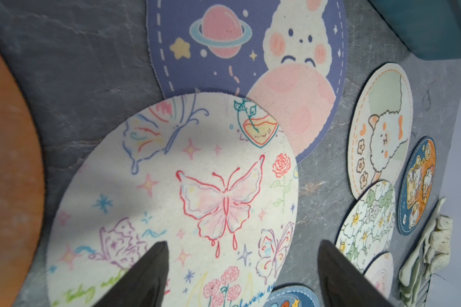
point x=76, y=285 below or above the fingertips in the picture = Below
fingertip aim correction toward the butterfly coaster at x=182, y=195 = Left: 3 cm and up: 0 cm
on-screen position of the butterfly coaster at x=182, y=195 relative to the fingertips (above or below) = Above
